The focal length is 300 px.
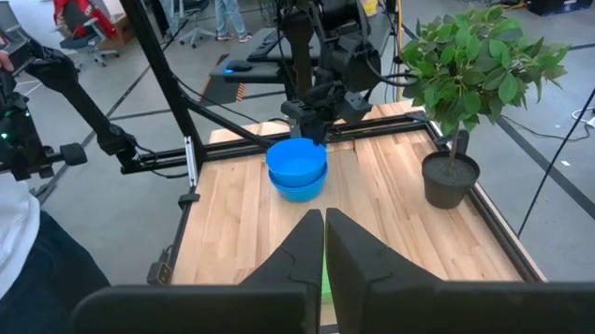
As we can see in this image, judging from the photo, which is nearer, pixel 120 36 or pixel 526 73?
pixel 526 73

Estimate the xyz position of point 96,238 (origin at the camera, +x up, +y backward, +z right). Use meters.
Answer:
(-0.459, -1.933, -1.300)

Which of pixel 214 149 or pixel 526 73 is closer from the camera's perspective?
pixel 526 73

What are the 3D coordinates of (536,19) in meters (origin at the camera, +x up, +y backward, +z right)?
(1.678, -3.452, 2.709)

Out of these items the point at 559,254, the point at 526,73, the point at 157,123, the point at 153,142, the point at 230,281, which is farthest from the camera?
the point at 157,123

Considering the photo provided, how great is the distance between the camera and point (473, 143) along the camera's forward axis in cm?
210.0

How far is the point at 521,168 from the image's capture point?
1868 mm

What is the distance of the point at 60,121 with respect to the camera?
3.285 meters

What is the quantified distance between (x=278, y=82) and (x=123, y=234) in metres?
1.442

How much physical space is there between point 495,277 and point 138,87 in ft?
12.958

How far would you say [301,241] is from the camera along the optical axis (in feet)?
0.252

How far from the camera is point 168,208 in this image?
2038mm

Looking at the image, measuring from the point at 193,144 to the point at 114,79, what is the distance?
368.1 cm

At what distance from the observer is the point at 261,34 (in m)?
1.643

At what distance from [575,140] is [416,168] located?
192.1cm

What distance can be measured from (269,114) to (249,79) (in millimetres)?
1409

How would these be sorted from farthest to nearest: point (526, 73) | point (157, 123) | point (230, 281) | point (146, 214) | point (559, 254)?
point (157, 123), point (146, 214), point (559, 254), point (230, 281), point (526, 73)

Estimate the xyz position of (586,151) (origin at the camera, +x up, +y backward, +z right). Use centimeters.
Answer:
(10.1, -192.2, 182.6)

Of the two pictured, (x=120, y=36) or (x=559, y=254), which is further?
(x=120, y=36)

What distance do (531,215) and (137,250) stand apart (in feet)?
7.389

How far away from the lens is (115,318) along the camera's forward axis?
0.035 meters

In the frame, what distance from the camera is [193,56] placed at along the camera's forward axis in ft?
13.212

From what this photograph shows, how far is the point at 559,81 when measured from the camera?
2510mm
